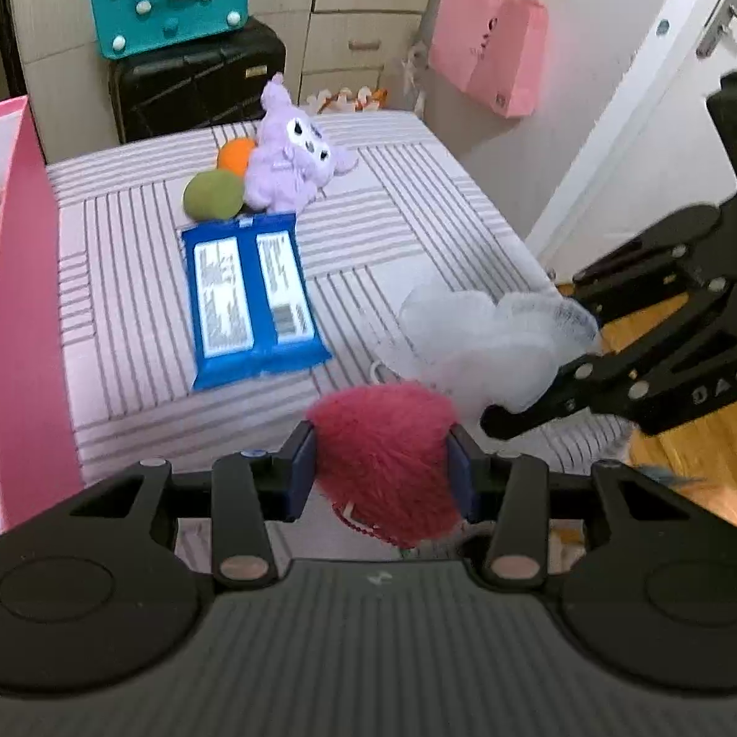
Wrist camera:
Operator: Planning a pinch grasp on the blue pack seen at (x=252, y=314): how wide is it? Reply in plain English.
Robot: Looks like 7 cm.
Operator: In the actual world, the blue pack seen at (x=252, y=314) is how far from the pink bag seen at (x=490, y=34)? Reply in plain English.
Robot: It's about 88 cm.
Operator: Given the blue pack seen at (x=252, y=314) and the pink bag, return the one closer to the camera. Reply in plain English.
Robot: The blue pack, by the look of it.
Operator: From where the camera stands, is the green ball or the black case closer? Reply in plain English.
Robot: The green ball is the nearer one.
